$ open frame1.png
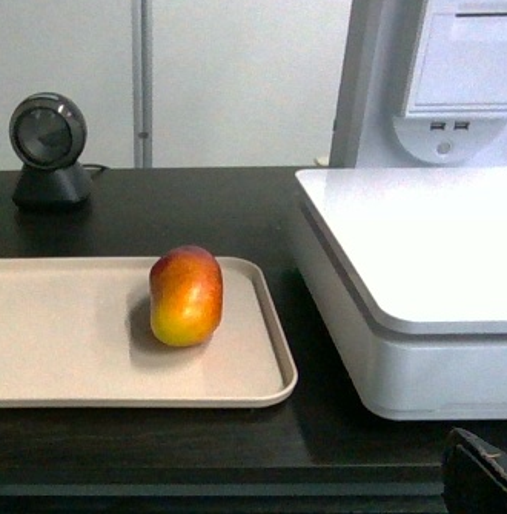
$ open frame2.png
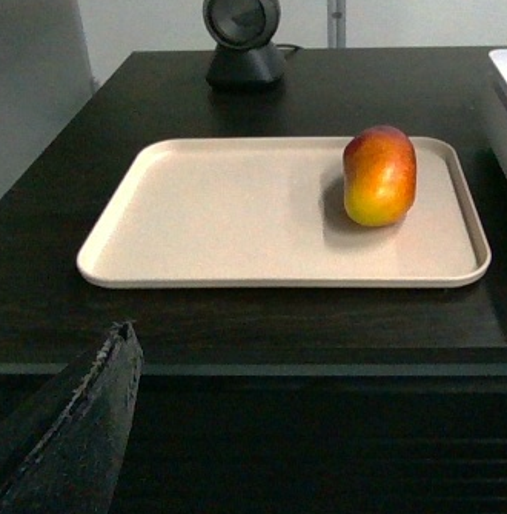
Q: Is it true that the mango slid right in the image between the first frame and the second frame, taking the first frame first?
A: yes
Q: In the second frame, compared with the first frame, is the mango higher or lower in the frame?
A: higher
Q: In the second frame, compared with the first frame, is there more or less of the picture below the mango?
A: more
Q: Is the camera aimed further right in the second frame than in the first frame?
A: no
